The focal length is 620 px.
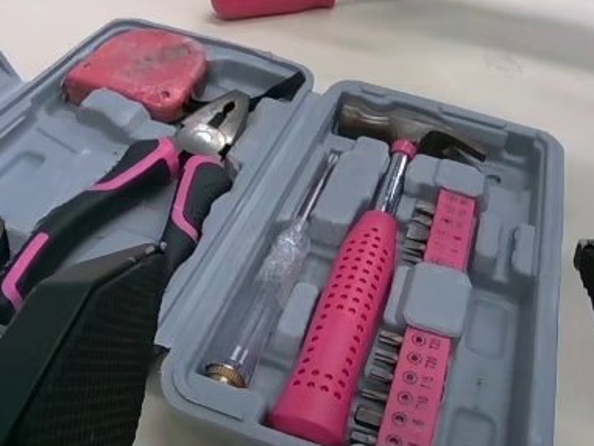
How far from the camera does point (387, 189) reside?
0.27 m

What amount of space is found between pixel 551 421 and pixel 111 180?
0.603ft

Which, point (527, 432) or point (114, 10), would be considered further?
point (114, 10)

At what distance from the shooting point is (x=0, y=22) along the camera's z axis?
1.230ft

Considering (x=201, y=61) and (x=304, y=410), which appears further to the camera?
(x=201, y=61)

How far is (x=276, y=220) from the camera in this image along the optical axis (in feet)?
0.82

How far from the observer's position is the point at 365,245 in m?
0.24

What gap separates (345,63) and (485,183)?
0.443ft

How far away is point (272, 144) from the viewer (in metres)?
0.28

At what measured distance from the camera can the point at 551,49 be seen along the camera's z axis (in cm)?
40.4

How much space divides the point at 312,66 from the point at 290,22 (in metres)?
0.06

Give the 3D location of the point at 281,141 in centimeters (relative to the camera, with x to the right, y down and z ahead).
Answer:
(-0.7, -3.7, 28.2)

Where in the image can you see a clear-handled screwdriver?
[273, 290]

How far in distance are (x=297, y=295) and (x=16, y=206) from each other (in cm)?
11.8

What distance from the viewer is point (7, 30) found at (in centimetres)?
36.9

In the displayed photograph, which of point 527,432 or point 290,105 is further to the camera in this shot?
point 290,105

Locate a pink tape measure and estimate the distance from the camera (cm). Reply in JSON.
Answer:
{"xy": [134, 74], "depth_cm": 30.4}

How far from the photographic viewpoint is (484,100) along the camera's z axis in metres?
0.35

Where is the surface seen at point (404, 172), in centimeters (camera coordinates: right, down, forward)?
(4.9, -2.3, 27.7)
